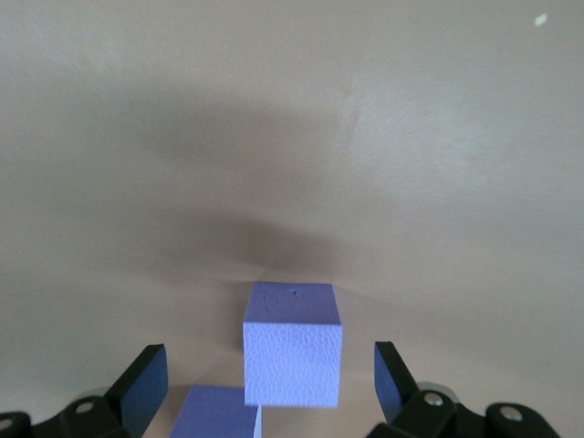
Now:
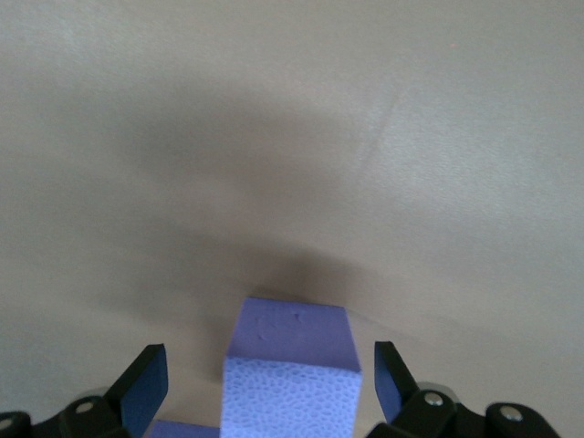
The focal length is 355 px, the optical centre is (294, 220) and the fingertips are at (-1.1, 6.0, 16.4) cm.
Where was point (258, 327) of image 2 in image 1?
[265, 302]
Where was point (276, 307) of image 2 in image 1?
[278, 288]
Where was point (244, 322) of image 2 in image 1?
[254, 300]
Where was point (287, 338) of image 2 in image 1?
[288, 308]
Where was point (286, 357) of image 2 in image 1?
[288, 321]
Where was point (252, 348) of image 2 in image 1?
[262, 317]
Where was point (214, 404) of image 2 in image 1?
[238, 369]
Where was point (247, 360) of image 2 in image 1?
[259, 324]
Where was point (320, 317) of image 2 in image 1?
[313, 292]
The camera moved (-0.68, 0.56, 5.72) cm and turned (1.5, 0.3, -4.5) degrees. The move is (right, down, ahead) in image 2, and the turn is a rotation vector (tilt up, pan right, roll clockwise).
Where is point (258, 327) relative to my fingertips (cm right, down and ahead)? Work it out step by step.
Same point in image 1: (265, 302)
Lens distortion: small
Without the rotation = (265, 302) rotated by (-1.5, -0.3, 4.5) degrees = (256, 309)
Shift in y = 309 - 327 = -18 px
Pixels from centre = 309 - 220 = 89 px
Depth = (focal length × move down - pixels from centre × move ahead) / shift = (355 × 0.56 - 89 × 5.72) / (-18) = (198.8 - 509.08) / (-18) = -310.28 / (-18) = 17.2 cm
Right of the camera = (x - centre x) × depth / focal length = (258 - 294) × 17.2 / 355 = -1.7 cm
Down from the camera = (y - centre y) × depth / focal length = (327 - 220) × 17.2 / 355 = 5.2 cm
Offset = (right, down, depth) - fingertips = (-1.7, 5.2, 17.2) - (-1.1, 6.0, 16.4) = (-0.6, -0.8, 0.8) cm
Is that point where the fingertips would close? maybe
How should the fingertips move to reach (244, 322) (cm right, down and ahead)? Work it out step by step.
Same point in image 1: (254, 300)
Lens distortion: small
Without the rotation = (254, 300) rotated by (-1.5, -0.3, 4.5) degrees = (245, 306)
Shift in y = 306 - 322 = -16 px
Pixels from centre = 306 - 220 = 86 px
Depth = (focal length × move down - pixels from centre × move ahead) / shift = (355 × 0.56 - 86 × 5.72) / (-16) = (198.8 - 491.92) / (-16) = -293.12 / (-16) = 18.3 cm
Right of the camera = (x - centre x) × depth / focal length = (244 - 294) × 18.3 / 355 = -2.6 cm
Down from the camera = (y - centre y) × depth / focal length = (322 - 220) × 18.3 / 355 = 5.3 cm
Offset = (right, down, depth) - fingertips = (-2.6, 5.3, 18.3) - (-1.1, 6.0, 16.4) = (-1.5, -0.7, 1.9) cm
Is that point where the fingertips would close? no
